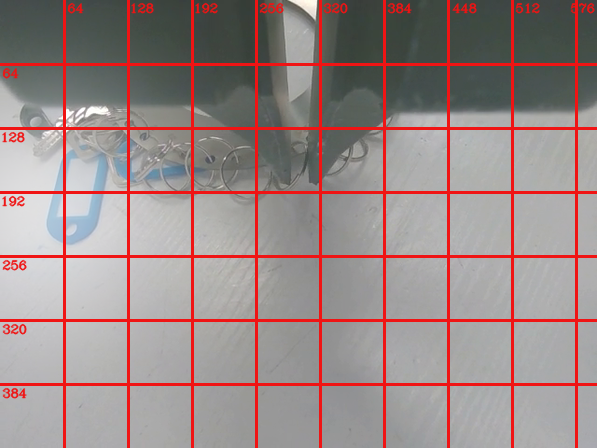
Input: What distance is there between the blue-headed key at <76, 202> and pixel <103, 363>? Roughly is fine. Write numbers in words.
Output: Seven centimetres
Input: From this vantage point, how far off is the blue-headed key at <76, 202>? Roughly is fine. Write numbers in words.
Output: Sixteen centimetres
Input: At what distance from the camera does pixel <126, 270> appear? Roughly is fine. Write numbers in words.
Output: Fifteen centimetres
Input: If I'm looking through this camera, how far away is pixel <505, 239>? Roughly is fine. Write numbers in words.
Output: Fourteen centimetres
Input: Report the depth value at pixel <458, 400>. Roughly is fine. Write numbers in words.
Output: Twelve centimetres
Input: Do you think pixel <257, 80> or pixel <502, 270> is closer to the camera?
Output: Pixel <257, 80>
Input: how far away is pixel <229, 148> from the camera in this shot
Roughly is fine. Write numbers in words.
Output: Seventeen centimetres
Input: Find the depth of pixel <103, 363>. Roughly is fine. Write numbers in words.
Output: Fourteen centimetres
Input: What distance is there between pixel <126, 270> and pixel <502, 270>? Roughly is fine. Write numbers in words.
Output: Fifteen centimetres
